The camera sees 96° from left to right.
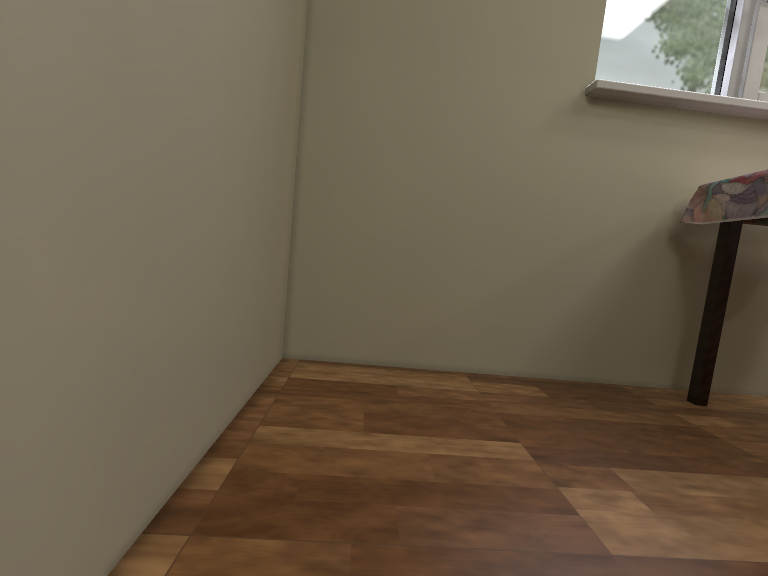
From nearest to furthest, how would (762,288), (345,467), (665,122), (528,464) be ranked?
(345,467), (528,464), (665,122), (762,288)

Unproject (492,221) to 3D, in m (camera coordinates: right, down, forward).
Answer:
(0.386, -0.237, 1.232)

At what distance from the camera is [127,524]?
433mm

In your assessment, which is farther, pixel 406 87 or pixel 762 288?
pixel 762 288

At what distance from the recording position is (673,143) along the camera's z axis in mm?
1237

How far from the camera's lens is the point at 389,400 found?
0.97 m

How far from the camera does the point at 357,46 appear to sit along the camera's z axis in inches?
45.29

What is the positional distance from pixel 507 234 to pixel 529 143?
32.3 cm

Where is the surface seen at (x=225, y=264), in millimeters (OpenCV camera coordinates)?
(-303, -45, 662)

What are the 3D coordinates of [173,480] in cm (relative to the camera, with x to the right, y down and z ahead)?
(-32.8, 30.0, 53.9)

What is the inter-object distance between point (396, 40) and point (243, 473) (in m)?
1.31

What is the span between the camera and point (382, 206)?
120.7cm

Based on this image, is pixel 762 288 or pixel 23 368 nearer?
pixel 23 368

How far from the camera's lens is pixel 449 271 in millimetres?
1242

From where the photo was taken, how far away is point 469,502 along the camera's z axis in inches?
23.16

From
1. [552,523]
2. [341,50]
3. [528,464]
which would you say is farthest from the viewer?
[341,50]

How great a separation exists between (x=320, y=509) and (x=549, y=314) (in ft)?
3.46

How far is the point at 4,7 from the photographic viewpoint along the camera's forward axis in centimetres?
24.1

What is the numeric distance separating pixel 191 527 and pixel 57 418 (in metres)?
0.27

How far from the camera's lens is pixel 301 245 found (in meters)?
1.21

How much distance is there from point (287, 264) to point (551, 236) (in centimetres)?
94.4

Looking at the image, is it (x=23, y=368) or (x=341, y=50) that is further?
(x=341, y=50)

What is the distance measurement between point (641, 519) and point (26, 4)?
0.98m
